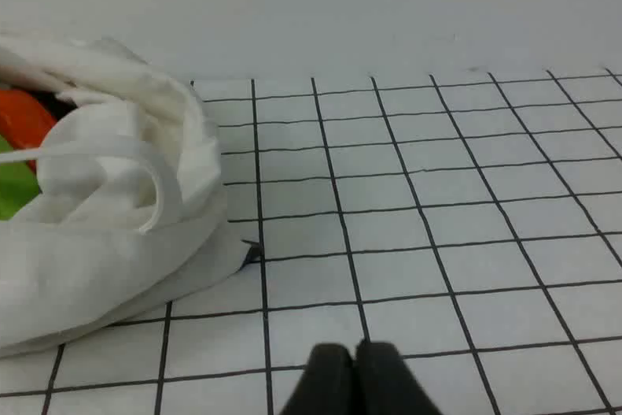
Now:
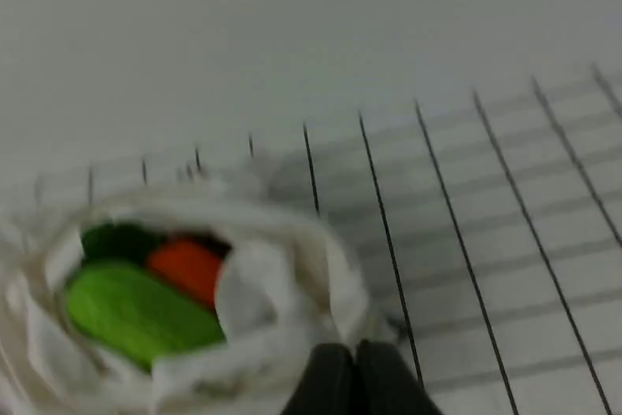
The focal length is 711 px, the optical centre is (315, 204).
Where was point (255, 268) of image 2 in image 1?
[95, 122]
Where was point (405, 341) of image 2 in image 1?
[255, 259]
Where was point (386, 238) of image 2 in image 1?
[255, 170]
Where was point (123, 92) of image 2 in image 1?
out of view
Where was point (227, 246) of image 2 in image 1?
[71, 106]
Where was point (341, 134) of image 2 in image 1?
[231, 86]
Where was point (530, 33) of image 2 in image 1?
[431, 17]
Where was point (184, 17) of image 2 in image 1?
out of view
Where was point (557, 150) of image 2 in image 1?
[446, 126]
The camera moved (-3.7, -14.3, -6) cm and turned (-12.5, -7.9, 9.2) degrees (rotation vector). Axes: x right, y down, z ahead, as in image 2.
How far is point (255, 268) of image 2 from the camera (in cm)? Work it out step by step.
Match in image 1: (95, 122)
Lens distortion: small
With the camera's turn undone = (95, 122) rotated by (12.5, 7.9, -9.2) degrees = (169, -6)
Shift in y = -6 − 268 = -274 px
Pixels from centre = -6 − 204 = -210 px
Depth = (focal length × move down − pixels from centre × move ahead) ÷ shift = (711 × (-14.3) − (-210) × (-6)) ÷ (-274) = (-10167.3 − 1260) ÷ (-274) = -11427.3 ÷ (-274) = 41.7 cm
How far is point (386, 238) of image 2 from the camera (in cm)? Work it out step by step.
Match in image 1: (255, 170)
Lens distortion: small
With the camera's turn undone = (255, 170) rotated by (12.5, 7.9, -9.2) degrees = (335, 14)
Shift in y = 14 − 238 = -224 px
Pixels from centre = 14 − 204 = -190 px
Depth = (focal length × move down − pixels from centre × move ahead) ÷ shift = (711 × (-14.3) − (-190) × (-6)) ÷ (-224) = (-10167.3 − 1140) ÷ (-224) = -11307.3 ÷ (-224) = 50.5 cm
